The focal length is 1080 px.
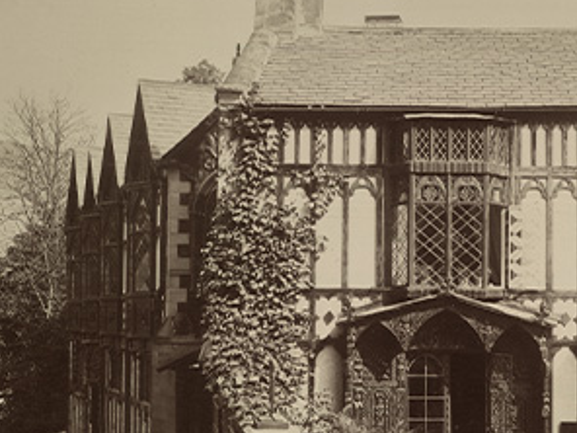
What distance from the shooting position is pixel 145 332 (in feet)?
79.6

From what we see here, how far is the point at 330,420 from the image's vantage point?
1425cm

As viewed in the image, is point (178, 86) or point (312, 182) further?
point (178, 86)

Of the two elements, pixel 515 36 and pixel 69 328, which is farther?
pixel 69 328

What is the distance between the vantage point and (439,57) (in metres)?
19.5

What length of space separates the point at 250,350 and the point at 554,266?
23.8ft

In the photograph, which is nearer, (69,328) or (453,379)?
(453,379)

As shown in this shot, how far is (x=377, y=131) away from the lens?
722 inches

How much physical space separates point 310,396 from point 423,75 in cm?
606

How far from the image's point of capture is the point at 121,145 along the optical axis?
90.9ft

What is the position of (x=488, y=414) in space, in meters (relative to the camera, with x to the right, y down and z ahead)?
(3.28, 3.25, 17.39)

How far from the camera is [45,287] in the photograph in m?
30.1

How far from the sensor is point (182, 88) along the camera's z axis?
25.6 meters

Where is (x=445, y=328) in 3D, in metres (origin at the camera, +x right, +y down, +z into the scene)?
(2.59, 1.85, 17.68)

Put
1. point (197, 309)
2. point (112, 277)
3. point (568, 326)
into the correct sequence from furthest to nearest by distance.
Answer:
1. point (112, 277)
2. point (197, 309)
3. point (568, 326)

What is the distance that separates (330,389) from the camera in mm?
17731

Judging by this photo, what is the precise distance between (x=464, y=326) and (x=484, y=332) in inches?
15.3

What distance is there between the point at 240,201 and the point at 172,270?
30.6 ft

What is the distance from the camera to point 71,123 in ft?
41.8

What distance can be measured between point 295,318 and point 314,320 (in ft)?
13.3

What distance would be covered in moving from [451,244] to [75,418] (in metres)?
16.2

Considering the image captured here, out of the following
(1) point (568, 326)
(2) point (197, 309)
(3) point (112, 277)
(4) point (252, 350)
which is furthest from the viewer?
(3) point (112, 277)

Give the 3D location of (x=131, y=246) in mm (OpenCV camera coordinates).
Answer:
(-3689, 739, 26275)
